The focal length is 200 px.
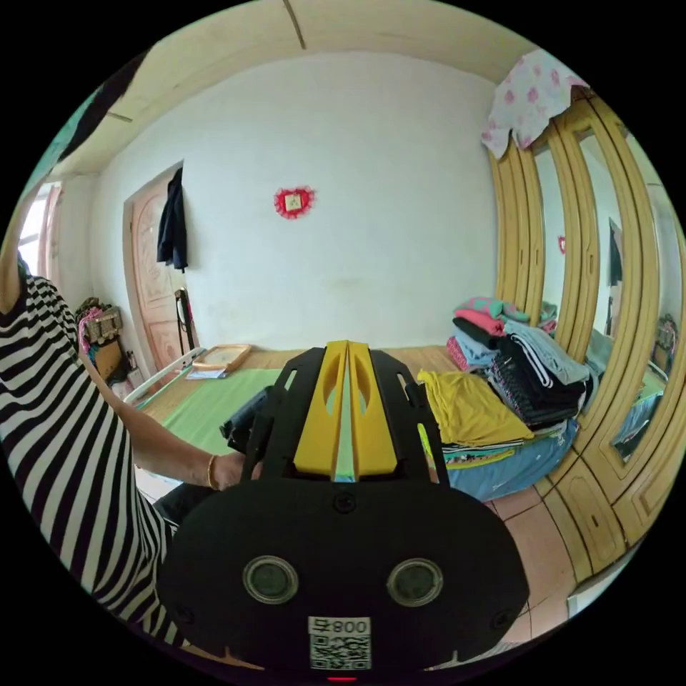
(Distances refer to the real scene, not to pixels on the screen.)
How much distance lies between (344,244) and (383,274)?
57.2cm

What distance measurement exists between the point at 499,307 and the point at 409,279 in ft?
3.59

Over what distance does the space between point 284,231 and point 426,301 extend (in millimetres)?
1945

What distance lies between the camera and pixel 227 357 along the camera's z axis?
2.33 metres

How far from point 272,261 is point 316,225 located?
69.6 centimetres

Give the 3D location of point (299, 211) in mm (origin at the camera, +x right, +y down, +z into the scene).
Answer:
(-557, -1627, 1990)

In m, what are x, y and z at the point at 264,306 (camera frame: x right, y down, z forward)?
(-1.107, -0.591, 2.527)

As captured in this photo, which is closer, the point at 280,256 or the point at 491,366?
the point at 491,366

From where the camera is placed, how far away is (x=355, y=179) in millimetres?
1781

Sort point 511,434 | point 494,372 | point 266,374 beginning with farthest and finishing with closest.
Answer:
point 266,374
point 494,372
point 511,434

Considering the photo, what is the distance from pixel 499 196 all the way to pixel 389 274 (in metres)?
1.76

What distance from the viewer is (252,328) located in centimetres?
266.2

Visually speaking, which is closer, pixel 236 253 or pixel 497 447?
pixel 497 447

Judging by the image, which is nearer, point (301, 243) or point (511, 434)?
point (511, 434)

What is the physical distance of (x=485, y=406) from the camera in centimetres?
103.7

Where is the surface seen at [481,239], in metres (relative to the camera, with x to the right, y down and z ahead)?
(1.666, -1.367, 1.917)

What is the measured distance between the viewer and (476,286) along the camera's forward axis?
2178mm

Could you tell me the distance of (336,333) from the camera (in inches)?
103.20

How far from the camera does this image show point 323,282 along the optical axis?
2353mm

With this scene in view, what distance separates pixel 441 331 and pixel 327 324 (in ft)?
4.91

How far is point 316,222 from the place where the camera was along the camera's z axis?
2.05 m

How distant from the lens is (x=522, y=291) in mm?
1626

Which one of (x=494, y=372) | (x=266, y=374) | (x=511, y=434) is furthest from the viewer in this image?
(x=266, y=374)
